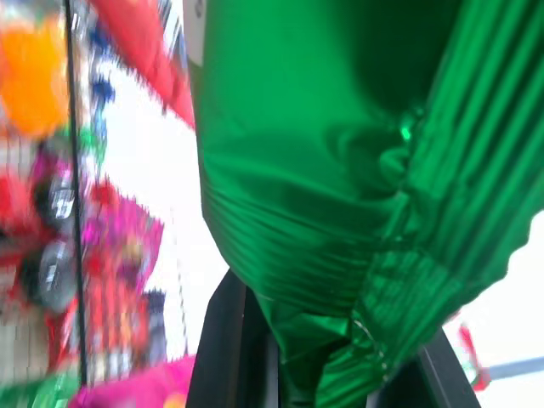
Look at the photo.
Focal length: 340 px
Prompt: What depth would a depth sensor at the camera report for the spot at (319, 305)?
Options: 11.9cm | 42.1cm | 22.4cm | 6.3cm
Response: 6.3cm

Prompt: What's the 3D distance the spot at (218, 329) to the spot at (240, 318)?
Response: 0.5cm

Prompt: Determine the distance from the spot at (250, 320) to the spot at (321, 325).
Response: 1.4cm

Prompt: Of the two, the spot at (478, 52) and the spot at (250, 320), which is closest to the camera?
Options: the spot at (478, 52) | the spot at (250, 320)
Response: the spot at (478, 52)

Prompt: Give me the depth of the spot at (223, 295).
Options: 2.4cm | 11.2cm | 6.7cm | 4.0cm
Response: 6.7cm

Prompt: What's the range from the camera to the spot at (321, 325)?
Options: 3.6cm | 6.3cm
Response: 6.3cm

